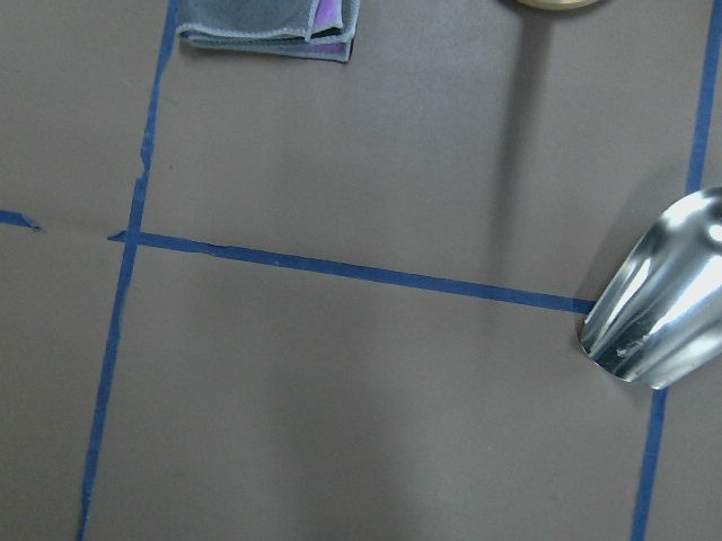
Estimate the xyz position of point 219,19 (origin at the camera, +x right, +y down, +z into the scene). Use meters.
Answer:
(-0.105, -0.183, 0.382)

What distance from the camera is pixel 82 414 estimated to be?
0.394m

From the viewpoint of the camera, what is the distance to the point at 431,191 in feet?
1.260

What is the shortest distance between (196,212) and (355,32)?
18.1cm

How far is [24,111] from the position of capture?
15.91 inches

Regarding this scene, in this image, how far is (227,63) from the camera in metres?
0.396

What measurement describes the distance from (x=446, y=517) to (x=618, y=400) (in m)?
0.150

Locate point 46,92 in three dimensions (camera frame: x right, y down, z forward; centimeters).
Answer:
(-24.5, -13.7, 40.4)

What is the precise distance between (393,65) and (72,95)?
9.75 inches

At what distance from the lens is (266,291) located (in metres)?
0.389

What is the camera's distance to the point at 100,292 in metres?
0.396

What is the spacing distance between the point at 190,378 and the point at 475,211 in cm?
24.6

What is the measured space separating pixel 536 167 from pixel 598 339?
130mm

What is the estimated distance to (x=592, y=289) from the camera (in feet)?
1.231

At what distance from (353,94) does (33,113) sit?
0.819 ft

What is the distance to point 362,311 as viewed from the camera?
385mm

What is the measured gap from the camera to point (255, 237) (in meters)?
0.391

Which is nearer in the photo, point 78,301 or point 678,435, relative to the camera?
point 678,435

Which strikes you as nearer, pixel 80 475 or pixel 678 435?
pixel 678 435

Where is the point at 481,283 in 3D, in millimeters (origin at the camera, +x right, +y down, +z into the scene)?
(87, 11, 380)

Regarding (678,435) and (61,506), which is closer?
(678,435)
